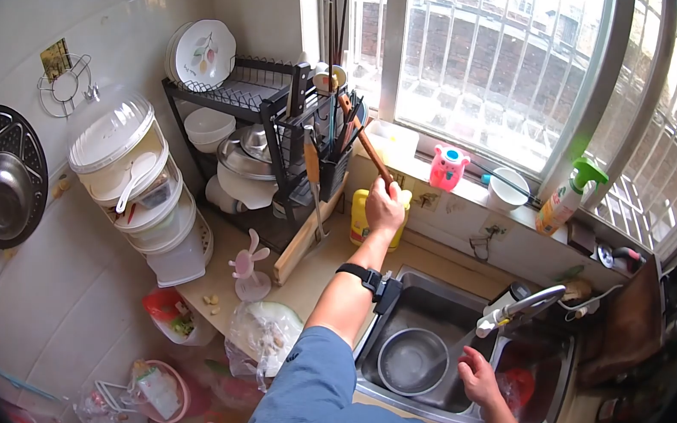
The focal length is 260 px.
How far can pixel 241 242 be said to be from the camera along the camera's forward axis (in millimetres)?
826

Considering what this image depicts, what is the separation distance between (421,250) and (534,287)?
1.406ft

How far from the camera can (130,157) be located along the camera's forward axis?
1.569 feet

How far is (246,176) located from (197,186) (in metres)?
0.380

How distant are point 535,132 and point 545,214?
1.984 feet

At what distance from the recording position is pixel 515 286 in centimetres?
49.4

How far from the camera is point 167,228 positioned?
1.856ft

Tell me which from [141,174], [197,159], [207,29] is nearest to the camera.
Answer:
[141,174]

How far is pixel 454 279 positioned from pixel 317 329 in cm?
53.8

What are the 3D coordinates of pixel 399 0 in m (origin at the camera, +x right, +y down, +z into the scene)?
(0.138, -0.451, 0.423)

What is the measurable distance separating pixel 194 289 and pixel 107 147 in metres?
0.494

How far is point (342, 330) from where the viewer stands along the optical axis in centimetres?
36.7

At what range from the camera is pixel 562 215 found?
45.7 centimetres

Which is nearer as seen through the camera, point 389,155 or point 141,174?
point 141,174

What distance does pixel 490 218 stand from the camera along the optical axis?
60.3cm

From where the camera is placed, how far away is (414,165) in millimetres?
651

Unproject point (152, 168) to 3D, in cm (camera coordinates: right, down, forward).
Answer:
(-39.6, -7.9, 45.4)

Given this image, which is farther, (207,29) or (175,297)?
(175,297)

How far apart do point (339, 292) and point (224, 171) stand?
0.419 meters

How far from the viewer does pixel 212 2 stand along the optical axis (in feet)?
1.686

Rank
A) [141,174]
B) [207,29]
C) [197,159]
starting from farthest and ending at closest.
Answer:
[197,159] → [207,29] → [141,174]

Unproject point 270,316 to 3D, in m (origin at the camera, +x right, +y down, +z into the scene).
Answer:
(-0.175, 0.278, 0.638)
